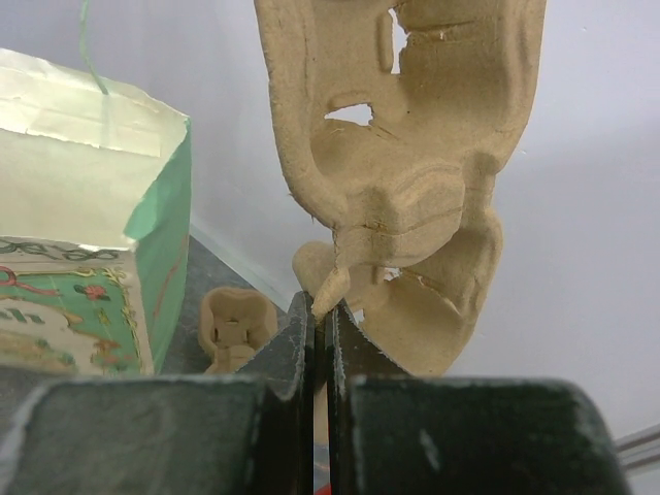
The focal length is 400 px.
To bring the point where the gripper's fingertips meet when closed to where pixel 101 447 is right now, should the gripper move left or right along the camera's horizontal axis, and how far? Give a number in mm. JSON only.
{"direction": "left", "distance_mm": 16}

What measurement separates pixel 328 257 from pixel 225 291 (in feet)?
1.479

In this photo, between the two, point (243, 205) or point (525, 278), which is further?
point (243, 205)

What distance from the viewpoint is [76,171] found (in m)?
0.305

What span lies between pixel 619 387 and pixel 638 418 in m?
0.050

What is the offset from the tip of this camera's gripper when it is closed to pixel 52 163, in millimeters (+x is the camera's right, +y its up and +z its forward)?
(-207, 85, 152)

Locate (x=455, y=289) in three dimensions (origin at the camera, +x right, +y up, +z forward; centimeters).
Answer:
(5.7, -1.8, 18.1)

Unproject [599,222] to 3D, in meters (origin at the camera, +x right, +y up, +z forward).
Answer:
(0.285, 0.028, 0.419)

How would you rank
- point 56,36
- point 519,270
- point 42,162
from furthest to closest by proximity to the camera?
point 56,36
point 519,270
point 42,162

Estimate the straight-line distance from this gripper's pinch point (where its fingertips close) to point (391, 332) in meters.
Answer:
0.051

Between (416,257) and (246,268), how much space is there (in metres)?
0.566

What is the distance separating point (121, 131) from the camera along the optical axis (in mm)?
297

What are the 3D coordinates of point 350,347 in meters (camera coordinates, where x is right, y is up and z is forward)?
(0.005, -0.023, 0.095)

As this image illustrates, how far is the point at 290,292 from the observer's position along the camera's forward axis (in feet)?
2.211

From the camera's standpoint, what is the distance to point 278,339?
0.101 m

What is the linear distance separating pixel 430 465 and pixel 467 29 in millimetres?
142

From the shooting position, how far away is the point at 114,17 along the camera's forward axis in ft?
1.887

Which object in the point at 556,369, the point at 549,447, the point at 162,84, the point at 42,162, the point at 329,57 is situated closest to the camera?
the point at 549,447

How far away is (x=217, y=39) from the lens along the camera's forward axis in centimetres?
52.0

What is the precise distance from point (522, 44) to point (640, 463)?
0.584 m

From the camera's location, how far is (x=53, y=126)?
291mm

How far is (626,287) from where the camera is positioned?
1.430ft

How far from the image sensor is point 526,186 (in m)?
0.436

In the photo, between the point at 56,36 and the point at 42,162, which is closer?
the point at 42,162

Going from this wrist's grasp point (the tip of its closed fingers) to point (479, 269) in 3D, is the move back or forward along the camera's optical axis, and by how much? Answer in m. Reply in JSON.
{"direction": "forward", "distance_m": 0.022}

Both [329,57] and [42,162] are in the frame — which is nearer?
[329,57]

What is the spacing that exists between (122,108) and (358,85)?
0.220 m
